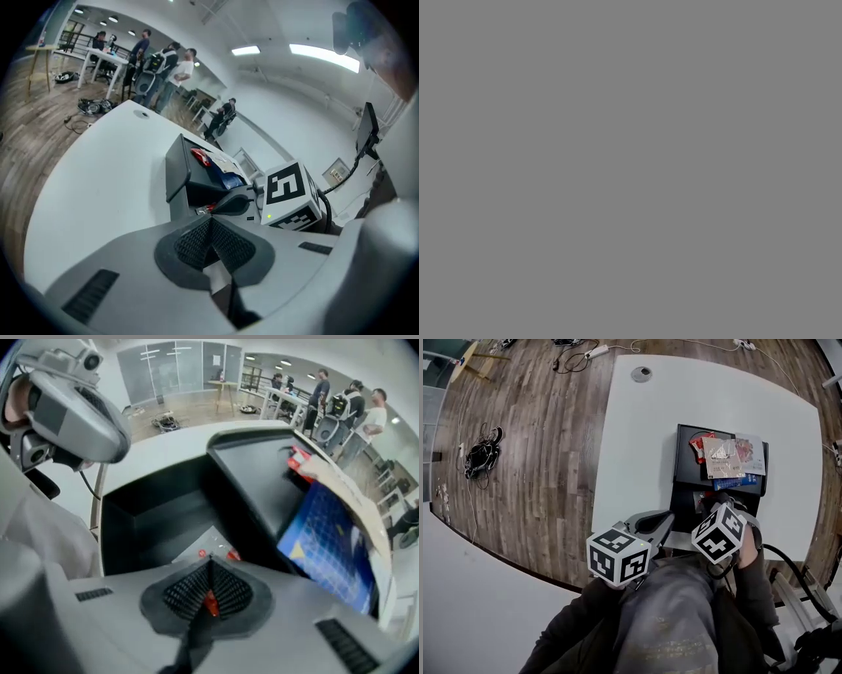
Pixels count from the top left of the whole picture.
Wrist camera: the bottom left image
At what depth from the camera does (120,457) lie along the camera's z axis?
64 millimetres

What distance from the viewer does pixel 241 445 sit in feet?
0.327

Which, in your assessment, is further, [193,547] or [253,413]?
[253,413]

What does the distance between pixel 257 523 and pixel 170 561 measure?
9.5cm

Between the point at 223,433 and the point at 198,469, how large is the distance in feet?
0.146

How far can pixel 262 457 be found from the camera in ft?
0.303

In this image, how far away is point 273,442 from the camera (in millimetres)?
106

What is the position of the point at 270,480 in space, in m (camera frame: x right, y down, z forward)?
(0.048, -0.020, 0.080)

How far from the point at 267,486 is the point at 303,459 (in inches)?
2.15

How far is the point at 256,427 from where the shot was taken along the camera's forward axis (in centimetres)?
9.9

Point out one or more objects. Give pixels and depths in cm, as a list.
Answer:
- small red-and-silver packet [207, 537]: 11.5 cm

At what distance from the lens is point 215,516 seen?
0.128 m

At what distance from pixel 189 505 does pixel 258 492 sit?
8.5cm

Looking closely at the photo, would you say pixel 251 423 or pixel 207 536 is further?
pixel 251 423

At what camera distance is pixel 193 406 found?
225.2cm

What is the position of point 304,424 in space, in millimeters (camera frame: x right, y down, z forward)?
(1578, -1349, 1200)

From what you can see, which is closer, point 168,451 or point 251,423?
point 168,451

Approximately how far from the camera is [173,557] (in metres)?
0.110
